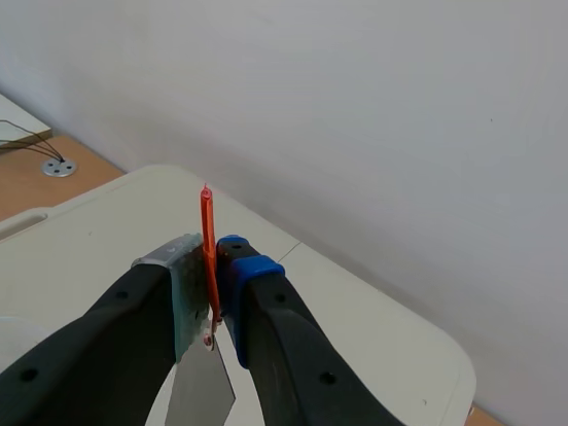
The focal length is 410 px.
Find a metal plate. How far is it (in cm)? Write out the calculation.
Pixel: (52, 166)
Opposite edges: (41, 167), (76, 167)
Span in the image = 76 - 41 = 35 px
True span ≈ 7.7 cm
Distance from the camera = focal length * true span / span in the image = 410 * 7.7 / 35 = 90.2 cm
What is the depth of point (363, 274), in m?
0.709
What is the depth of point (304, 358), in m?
0.069
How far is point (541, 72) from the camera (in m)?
0.436
